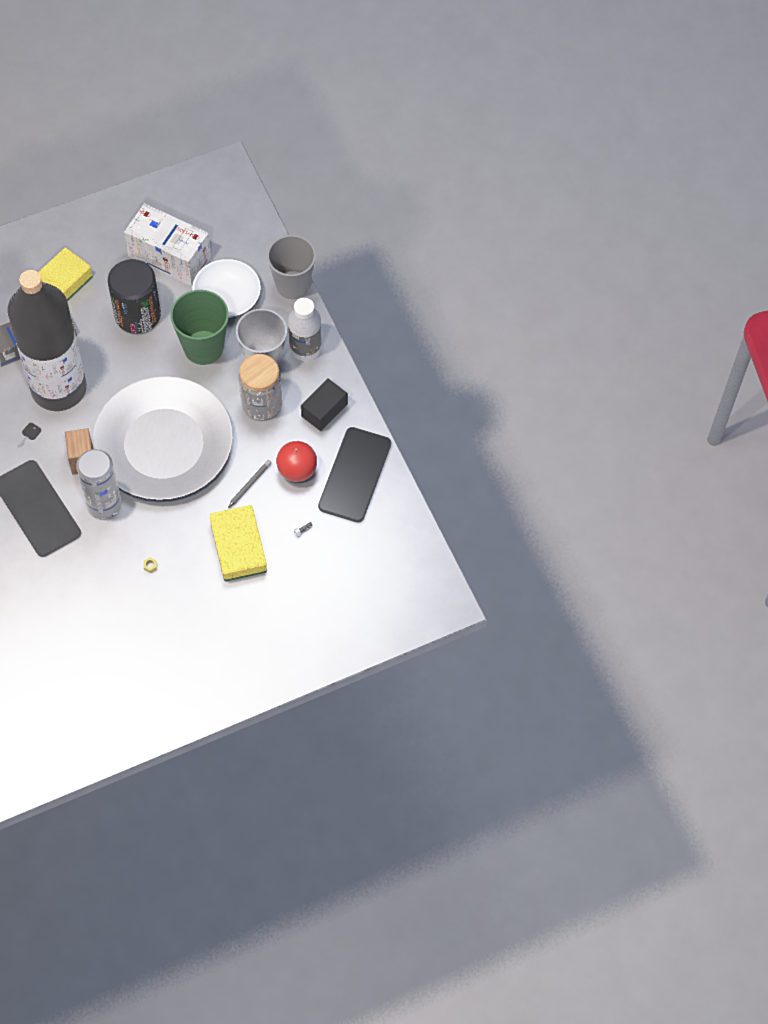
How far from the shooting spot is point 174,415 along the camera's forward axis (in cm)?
307.2

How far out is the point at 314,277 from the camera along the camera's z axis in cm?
430.3

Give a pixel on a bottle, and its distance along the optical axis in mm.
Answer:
(304, 330), 3044 mm

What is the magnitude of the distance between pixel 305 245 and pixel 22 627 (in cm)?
74.9

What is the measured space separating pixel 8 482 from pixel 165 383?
286mm

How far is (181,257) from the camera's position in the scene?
3.119m

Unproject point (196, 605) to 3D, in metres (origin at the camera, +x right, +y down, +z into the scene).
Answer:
(-0.278, 0.139, 2.938)

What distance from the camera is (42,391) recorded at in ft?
9.922

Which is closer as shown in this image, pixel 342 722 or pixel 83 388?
pixel 83 388

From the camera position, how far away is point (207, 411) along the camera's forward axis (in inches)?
120.69

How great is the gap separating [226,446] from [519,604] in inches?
43.82

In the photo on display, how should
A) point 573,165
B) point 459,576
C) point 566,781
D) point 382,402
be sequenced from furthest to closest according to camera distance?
point 573,165 > point 382,402 > point 566,781 > point 459,576

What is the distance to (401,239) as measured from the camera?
14.272 ft

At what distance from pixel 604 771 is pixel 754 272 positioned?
1.205m

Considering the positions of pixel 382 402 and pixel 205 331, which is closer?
pixel 205 331

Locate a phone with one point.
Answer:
(354, 474)

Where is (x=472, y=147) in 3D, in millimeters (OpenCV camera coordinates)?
(199, -821, 4461)

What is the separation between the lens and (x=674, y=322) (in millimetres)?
4270

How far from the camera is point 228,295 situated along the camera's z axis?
3169 millimetres
